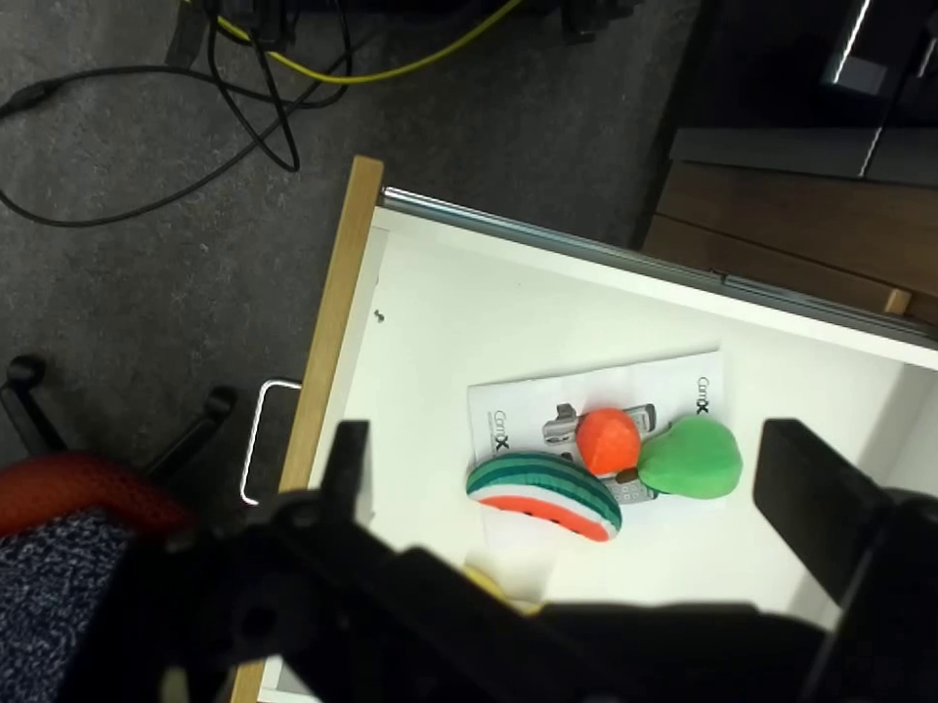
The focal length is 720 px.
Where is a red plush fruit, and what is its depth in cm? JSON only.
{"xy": [608, 441], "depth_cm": 55.9}
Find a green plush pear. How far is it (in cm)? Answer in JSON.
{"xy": [693, 457], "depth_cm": 56.0}
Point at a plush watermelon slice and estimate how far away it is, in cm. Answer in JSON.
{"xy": [541, 488], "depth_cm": 55.6}
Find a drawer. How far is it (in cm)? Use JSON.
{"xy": [429, 322], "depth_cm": 56.5}
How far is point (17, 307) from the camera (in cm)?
125.3
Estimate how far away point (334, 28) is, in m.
1.146
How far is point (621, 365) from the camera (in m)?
0.584
